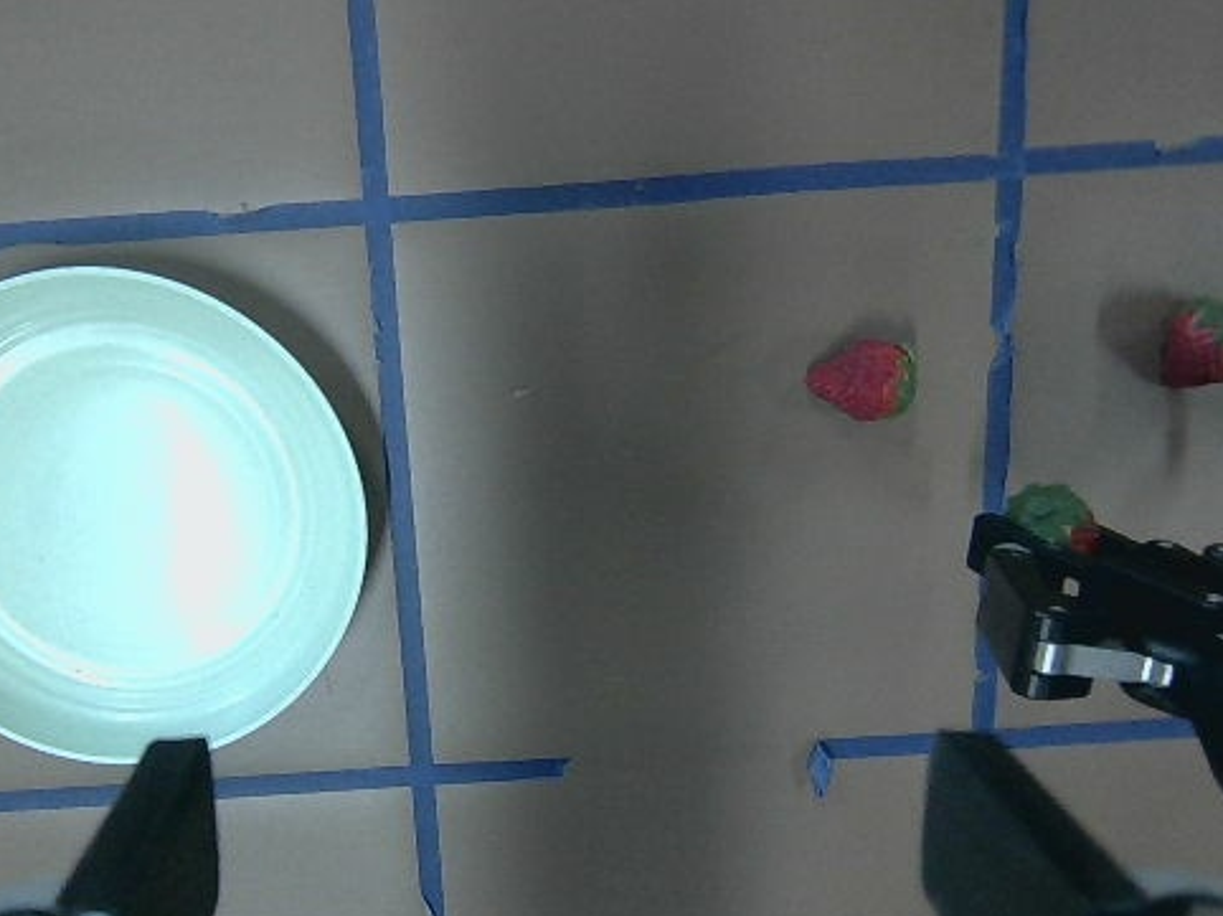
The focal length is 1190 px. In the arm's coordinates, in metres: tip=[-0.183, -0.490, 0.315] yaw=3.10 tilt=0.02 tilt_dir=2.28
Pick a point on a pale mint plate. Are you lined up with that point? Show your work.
Pale mint plate: at (110, 498)
Going straight down, the gripper lands at: (517, 401)
Gap right in the picture ≈ -0.161 m
Gap up in the picture ≈ -0.036 m
Picture right, in the arm's axes = (cos(yaw), sin(yaw)) = (cos(3.10), sin(3.10)) = (-0.999, 0.042)
Picture up, in the arm's axes = (-sin(yaw), cos(yaw)) = (-0.042, -0.999)
Move = gap right × picture right + gap up × picture up = -0.161 × (-0.999, 0.042) + (-0.036) × (-0.042, -0.999) = (0.162, 0.029) m
Target = tip + move = (-0.183, -0.490) + (0.162, 0.029) = (-0.021, -0.461) m
Distance to move = √(0.162² + 0.029²) = 0.165 m
Lined up (within 0.02 m)? 0.165 ≥ 0.02, so no
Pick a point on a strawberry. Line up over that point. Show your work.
Strawberry: at (871, 381)
Going straight down, the gripper lands at: (517, 401)
Gap right in the picture ≈ 0.129 m
Gap up in the picture ≈ 0.009 m
Picture right, in the arm's axes = (cos(yaw), sin(yaw)) = (cos(3.10), sin(3.10)) = (-0.999, 0.042)
Picture up, in the arm's axes = (-sin(yaw), cos(yaw)) = (-0.042, -0.999)
Move = gap right × picture right + gap up × picture up = 0.129 × (-0.999, 0.042) + 0.009 × (-0.042, -0.999) = (-0.129, -0.004) m
Target = tip + move = (-0.183, -0.490) + (-0.129, -0.004) = (-0.312, -0.494) m
Distance to move = √((-0.129)² + (-0.004)²) = 0.129 m
Lined up before the move (within 0.02 m)? 0.129 ≥ 0.02, so no
